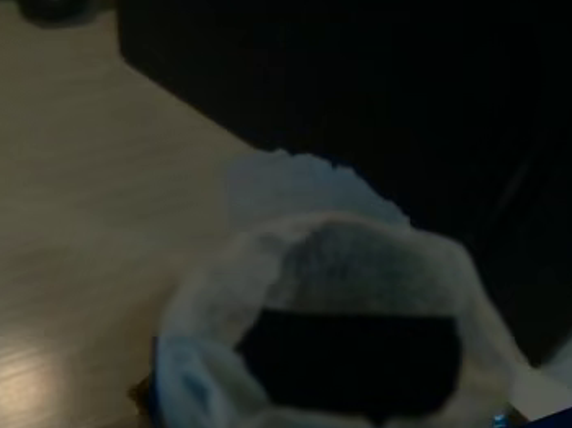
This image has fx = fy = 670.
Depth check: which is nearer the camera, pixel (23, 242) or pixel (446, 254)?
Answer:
pixel (446, 254)
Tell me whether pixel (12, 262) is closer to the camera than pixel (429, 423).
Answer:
no
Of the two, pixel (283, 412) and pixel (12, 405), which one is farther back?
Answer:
pixel (12, 405)
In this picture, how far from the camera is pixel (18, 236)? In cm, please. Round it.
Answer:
92
